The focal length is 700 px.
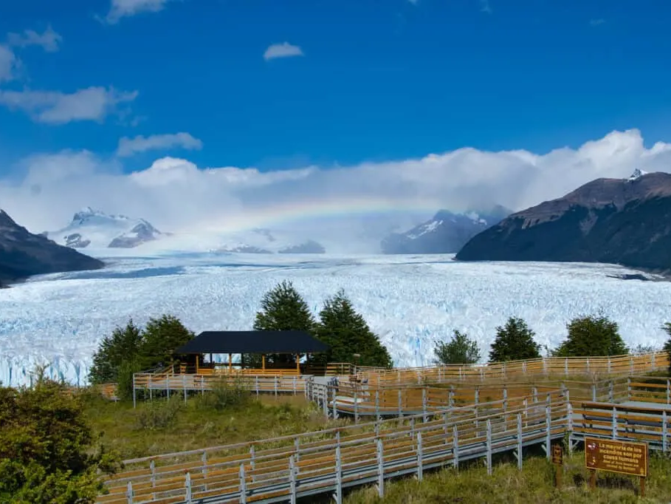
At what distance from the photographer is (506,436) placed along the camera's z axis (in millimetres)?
18157

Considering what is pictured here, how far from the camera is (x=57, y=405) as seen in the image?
10297mm

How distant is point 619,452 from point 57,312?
56362 mm

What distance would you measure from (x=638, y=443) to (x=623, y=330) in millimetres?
44075

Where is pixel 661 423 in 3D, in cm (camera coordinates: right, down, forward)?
(824, 434, 1769)

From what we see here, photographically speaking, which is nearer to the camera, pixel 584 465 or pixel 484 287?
pixel 584 465

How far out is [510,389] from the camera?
29.1 meters

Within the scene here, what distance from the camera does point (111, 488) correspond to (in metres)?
13.7

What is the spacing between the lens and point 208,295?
218 feet

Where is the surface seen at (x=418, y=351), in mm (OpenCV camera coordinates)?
(6177, 7425, 52179)

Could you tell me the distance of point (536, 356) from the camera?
46.7 m

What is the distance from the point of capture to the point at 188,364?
4322 cm

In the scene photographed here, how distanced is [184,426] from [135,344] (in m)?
24.8

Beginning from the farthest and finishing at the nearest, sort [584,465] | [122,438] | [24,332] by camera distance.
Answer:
[24,332]
[122,438]
[584,465]

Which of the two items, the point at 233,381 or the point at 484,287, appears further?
the point at 484,287

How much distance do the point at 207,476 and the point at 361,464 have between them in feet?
11.2

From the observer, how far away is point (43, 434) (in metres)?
9.84

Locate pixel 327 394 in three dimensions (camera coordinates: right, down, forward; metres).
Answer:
(-0.33, 5.75, 28.20)

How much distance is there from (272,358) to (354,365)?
5.38 meters

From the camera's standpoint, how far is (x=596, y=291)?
6440cm

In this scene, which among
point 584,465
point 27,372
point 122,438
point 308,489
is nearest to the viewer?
point 308,489

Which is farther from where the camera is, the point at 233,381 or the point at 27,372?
the point at 27,372

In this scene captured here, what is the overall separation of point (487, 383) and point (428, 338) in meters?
20.5
